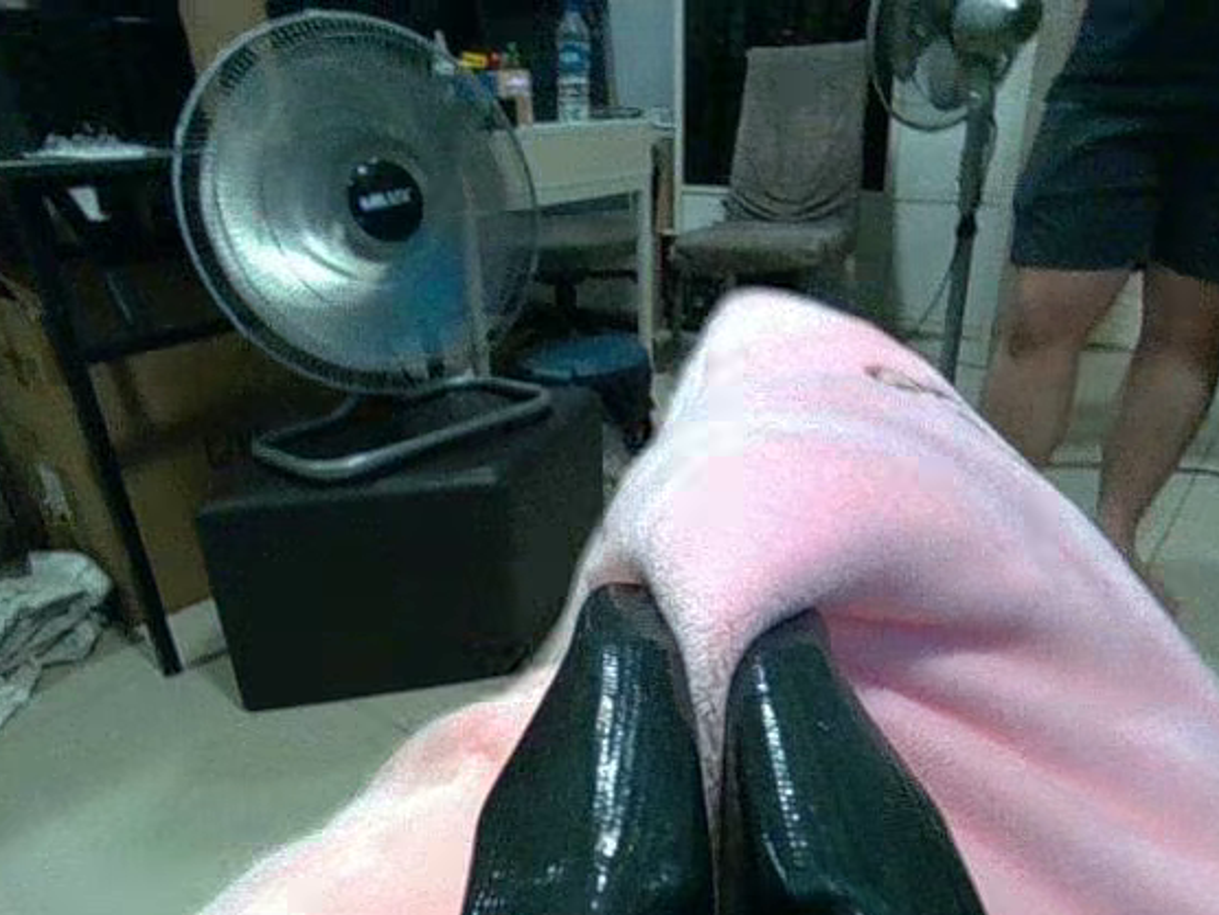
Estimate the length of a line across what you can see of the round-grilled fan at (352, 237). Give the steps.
Actual span ≈ 42.8 cm
Endpoints: (209, 285), (530, 179)
Span in pixels = √((530 - 209)² + (285 - 179)²) = 338 px
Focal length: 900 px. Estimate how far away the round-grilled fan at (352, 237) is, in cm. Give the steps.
Depth = focal length · actual span / span in pixels = 900 · 42.8 / 338 = 114.0 cm
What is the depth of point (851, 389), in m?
0.132
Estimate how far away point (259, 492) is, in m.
1.041
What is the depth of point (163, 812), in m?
0.989
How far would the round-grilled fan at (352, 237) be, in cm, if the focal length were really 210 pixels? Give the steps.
Depth = focal length · actual span / span in pixels = 210 · 42.8 / 338 = 26.6 cm
